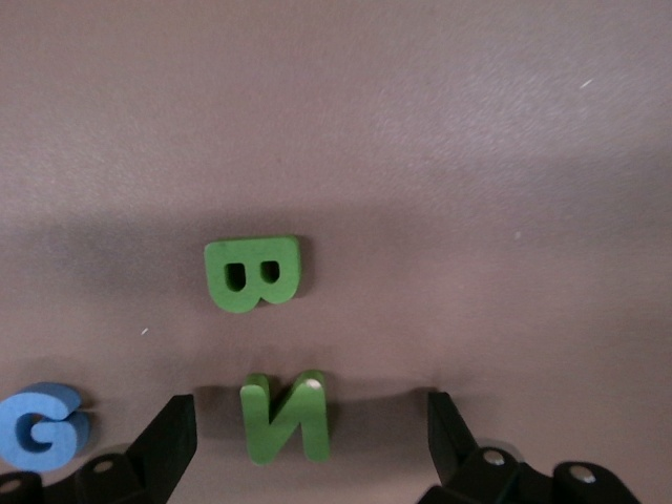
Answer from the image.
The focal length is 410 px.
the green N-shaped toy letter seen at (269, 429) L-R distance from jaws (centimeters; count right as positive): -1.4
